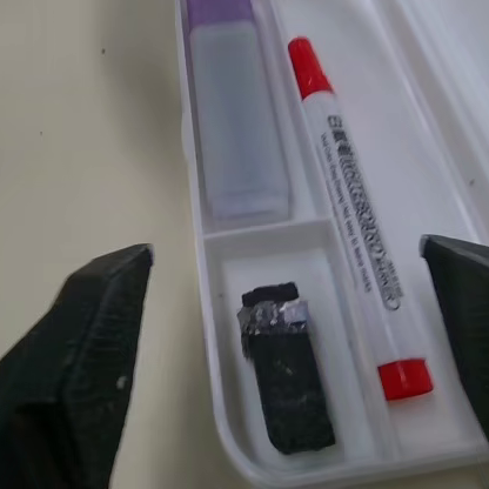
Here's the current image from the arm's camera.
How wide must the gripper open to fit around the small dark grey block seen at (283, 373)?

~0.017 m

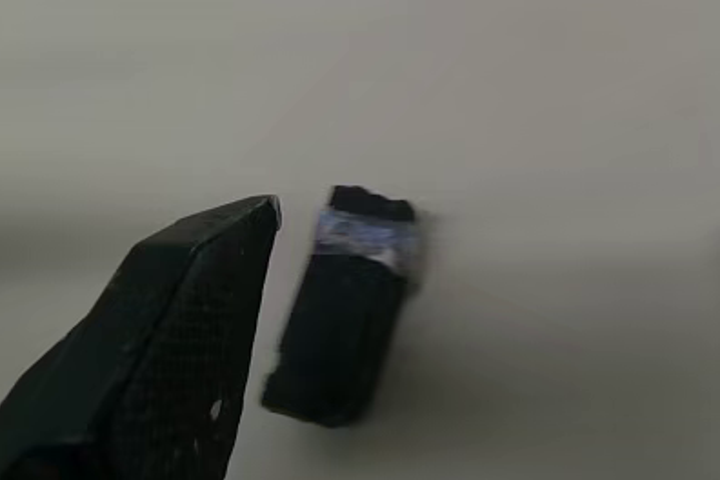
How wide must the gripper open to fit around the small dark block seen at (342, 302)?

~0.016 m

